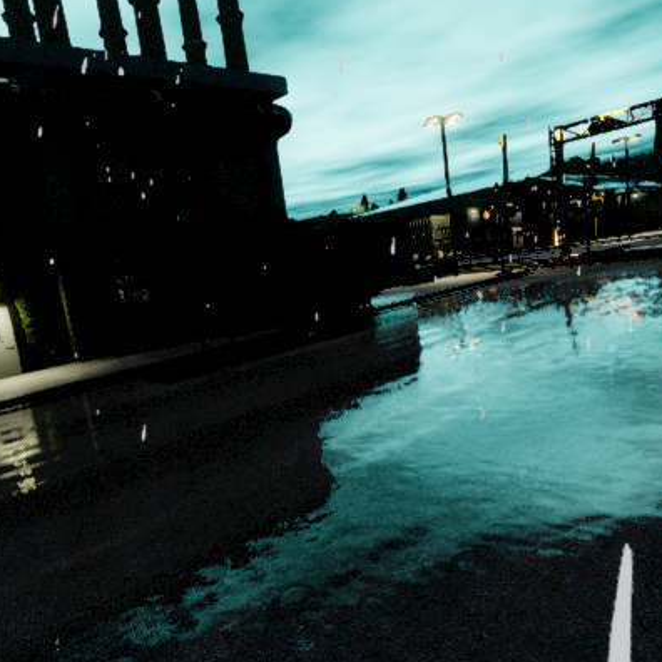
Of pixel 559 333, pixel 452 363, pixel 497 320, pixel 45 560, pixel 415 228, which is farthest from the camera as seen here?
pixel 415 228

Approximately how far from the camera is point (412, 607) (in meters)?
3.96

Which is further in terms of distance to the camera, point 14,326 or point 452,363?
point 14,326

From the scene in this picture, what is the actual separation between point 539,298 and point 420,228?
721 inches

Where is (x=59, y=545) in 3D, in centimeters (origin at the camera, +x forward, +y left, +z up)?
(549, 297, -235)

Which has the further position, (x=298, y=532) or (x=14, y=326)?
(x=14, y=326)

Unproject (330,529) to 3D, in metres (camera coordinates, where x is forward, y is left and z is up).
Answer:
(5.25, 0.02, -1.98)

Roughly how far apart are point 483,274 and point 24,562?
1247 inches

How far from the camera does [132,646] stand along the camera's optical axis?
380cm

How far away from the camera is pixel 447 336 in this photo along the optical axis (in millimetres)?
15367

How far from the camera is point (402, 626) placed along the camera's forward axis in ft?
12.4

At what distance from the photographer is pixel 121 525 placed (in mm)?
5815

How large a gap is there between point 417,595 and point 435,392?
5.92m

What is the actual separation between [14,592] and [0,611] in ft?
0.90

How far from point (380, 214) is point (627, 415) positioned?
247 ft

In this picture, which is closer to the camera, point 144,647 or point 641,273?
point 144,647

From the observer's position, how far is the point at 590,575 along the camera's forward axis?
415 centimetres

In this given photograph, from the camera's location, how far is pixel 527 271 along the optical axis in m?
33.1

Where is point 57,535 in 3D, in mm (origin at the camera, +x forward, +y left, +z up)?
(5733, 3117, -2336)

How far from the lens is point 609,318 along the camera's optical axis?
48.8 feet

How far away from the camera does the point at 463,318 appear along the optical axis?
60.7ft

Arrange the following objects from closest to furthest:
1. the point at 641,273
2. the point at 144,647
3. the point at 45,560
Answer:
1. the point at 144,647
2. the point at 45,560
3. the point at 641,273

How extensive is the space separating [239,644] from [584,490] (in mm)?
3695
